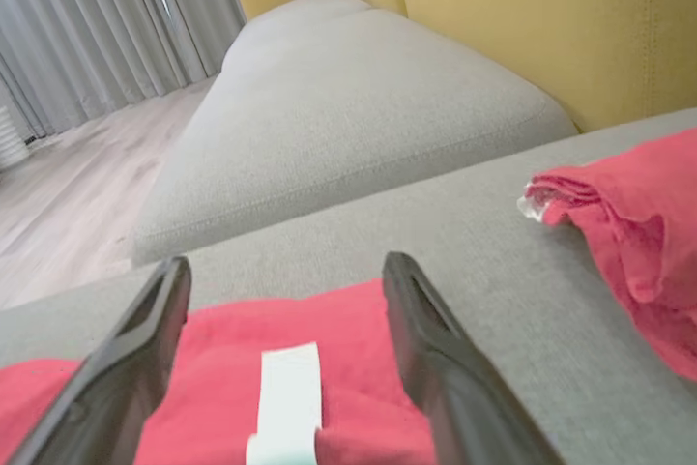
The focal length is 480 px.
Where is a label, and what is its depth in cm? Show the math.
Pixel: (286, 395)
Edges: (257, 418), (322, 417)
Apparent size = √((322 - 257)² + (418 - 417)²) = 65 px
Real size ≈ 2.5 cm
Depth = focal length · real size / apparent size = 480 · 2.5 / 65 = 18.5 cm
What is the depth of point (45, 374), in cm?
26.1
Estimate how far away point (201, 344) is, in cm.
24.7
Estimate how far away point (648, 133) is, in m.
0.355
